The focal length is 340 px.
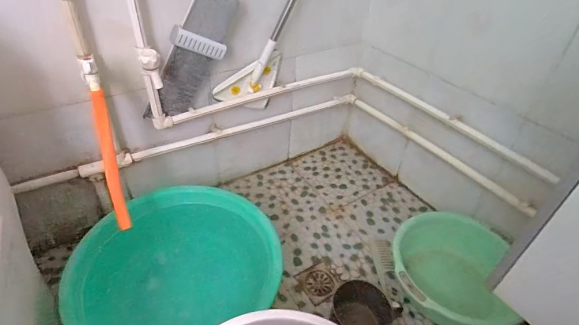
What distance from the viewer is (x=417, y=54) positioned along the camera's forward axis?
111.7 cm

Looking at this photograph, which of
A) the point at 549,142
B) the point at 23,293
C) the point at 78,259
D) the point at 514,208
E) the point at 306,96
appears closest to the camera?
the point at 23,293

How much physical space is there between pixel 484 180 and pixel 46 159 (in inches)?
45.72

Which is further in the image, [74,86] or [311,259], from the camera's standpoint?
[311,259]

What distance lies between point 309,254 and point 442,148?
20.61 inches

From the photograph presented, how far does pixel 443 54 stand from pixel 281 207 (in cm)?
69.8

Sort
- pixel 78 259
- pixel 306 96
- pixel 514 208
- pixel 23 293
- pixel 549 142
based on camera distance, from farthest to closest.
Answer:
pixel 306 96
pixel 514 208
pixel 549 142
pixel 78 259
pixel 23 293

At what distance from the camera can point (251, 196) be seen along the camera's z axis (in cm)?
123.5

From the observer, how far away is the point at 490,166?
0.960m

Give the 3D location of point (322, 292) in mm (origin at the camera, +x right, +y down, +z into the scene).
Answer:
(90, 358, 954)

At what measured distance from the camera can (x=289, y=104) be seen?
1.223 metres

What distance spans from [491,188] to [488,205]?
0.091 meters

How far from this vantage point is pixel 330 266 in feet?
3.366

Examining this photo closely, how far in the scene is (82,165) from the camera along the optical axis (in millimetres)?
877

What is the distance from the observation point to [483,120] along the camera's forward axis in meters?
1.021

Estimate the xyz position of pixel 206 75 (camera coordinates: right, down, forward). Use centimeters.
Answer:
(-22.9, -24.0, 93.6)

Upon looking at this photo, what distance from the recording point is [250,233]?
0.884 metres

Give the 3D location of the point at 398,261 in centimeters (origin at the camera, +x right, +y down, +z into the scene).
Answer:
(27.7, 25.2, 88.7)

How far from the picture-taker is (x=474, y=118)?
3.427 ft

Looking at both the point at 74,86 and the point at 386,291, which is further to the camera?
the point at 386,291

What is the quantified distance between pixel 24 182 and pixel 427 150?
1143 mm

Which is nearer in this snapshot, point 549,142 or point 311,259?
point 549,142

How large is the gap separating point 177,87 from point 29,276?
21.10 inches
